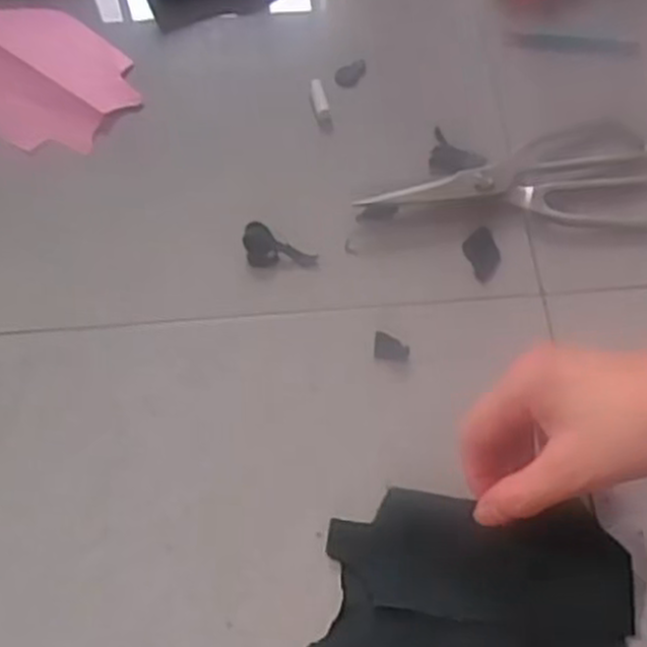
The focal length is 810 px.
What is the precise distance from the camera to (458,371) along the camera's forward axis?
450 millimetres

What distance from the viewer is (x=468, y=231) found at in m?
0.497

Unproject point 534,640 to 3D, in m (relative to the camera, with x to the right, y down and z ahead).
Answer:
(0.102, 0.153, 0.384)

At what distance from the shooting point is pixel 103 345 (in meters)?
0.464

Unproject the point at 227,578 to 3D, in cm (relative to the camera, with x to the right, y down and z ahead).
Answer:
(-4.9, 13.0, 40.6)

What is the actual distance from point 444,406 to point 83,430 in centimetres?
19.7

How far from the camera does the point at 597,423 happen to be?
1.128 feet

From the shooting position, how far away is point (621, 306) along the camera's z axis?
47.6 cm

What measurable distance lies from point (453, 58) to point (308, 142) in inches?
5.21

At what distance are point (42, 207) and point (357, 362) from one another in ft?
0.736

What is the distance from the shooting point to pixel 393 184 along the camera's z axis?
507mm

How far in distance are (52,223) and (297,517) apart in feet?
0.789

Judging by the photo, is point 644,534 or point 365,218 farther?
point 365,218

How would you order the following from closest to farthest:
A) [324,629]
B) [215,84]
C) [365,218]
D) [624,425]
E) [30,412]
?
[624,425], [324,629], [30,412], [365,218], [215,84]

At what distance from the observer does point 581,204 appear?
507 mm

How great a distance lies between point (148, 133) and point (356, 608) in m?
0.327

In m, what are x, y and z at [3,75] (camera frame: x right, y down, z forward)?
(-0.215, -0.166, 0.547)

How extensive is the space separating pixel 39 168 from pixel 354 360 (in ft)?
0.805

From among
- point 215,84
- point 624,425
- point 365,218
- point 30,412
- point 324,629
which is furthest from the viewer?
point 215,84

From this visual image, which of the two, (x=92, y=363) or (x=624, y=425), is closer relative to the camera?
(x=624, y=425)

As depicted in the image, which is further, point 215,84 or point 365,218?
point 215,84

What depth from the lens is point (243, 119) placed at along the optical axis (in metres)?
0.539

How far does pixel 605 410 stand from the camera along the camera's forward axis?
1.128 ft
